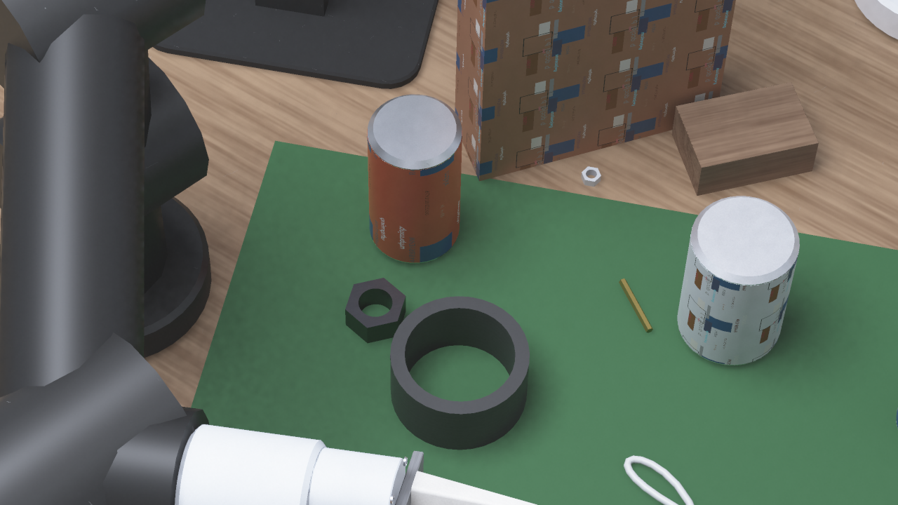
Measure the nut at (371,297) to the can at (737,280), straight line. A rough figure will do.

Around 0.3 meters, point to point.

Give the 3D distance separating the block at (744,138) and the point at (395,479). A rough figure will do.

It's about 0.6 meters.

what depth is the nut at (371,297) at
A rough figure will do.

I'd estimate 1.7 meters.

